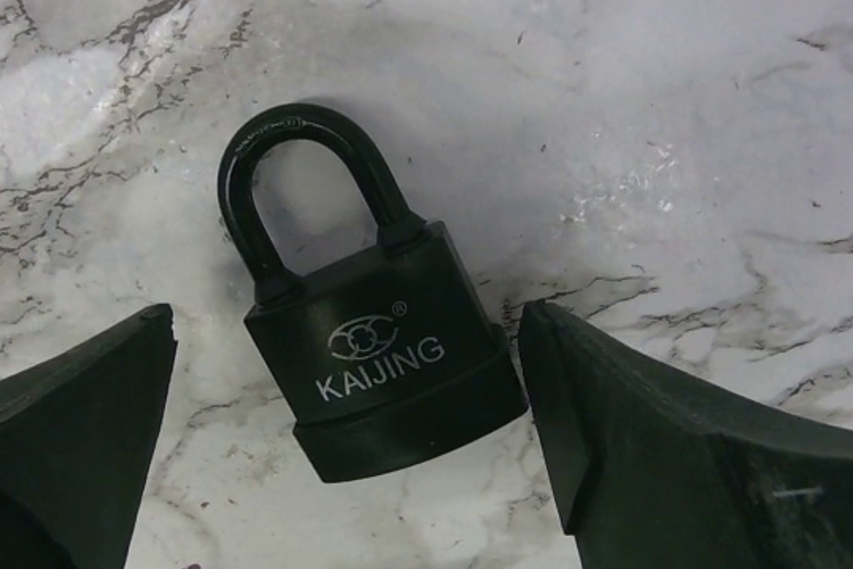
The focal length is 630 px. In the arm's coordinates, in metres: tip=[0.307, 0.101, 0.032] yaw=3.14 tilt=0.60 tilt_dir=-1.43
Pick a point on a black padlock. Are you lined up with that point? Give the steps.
Black padlock: at (386, 363)
Where the gripper would land if lowered straight down: (350, 321)
Offset right in the picture ~ 0.009 m
Offset up in the picture ~ -0.008 m
Picture right, in the arm's axes = (cos(yaw), sin(yaw)) = (cos(3.14), sin(3.14)) = (-1.000, 0.002)
Picture up, in the arm's axes = (-sin(yaw), cos(yaw)) = (-0.002, -1.000)
Move = offset right * picture right + offset up * picture up = 0.009 * (-1.000, 0.002) + (-0.008) * (-0.002, -1.000) = (-0.009, 0.008) m
New position = tip + move = (0.307, 0.101) + (-0.009, 0.008) = (0.298, 0.109) m
Length of the move = sqrt((-0.009)**2 + 0.008**2) = 0.012 m
Lined up (within 0.02 m)? 0.012 < 0.02, so yes
